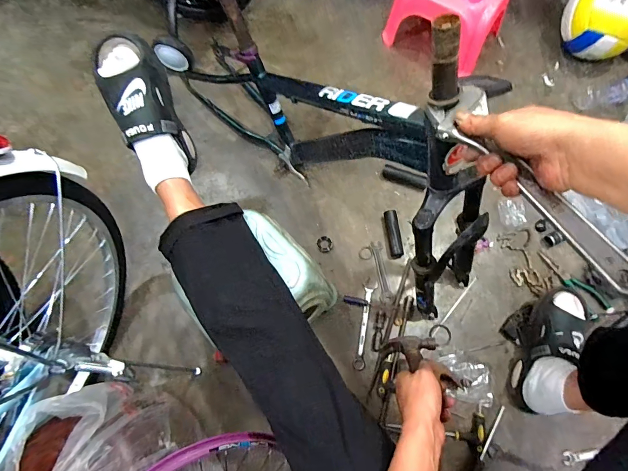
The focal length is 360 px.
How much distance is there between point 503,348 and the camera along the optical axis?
0.790m

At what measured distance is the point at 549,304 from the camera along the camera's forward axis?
738 mm

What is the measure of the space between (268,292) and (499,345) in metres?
0.571

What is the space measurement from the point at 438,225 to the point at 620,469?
56.2cm

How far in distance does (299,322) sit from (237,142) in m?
0.630

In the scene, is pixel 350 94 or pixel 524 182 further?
pixel 350 94

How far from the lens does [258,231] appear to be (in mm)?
670

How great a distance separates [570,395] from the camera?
0.618 metres

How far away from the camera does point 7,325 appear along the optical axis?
582mm

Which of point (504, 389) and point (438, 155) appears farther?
point (504, 389)

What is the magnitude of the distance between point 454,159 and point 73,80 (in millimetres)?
1119

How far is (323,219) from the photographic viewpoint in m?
0.929

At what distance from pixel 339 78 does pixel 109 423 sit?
95.3cm

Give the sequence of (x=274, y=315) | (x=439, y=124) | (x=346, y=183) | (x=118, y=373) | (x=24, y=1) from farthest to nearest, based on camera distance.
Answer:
(x=24, y=1), (x=346, y=183), (x=118, y=373), (x=274, y=315), (x=439, y=124)

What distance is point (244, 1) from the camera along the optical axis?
99.0 cm

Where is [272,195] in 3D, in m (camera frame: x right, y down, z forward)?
(-0.107, -0.104, 0.957)

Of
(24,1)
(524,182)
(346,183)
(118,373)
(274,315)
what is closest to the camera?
(524,182)

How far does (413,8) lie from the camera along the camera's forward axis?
0.962m

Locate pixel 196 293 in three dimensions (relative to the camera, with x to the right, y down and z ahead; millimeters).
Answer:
(-193, 96, 591)

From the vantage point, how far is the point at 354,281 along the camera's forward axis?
0.856m

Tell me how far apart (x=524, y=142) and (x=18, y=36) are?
148.7 centimetres

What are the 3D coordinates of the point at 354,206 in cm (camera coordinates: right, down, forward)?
(10.6, -7.2, 92.9)

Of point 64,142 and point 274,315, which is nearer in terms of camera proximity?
point 274,315
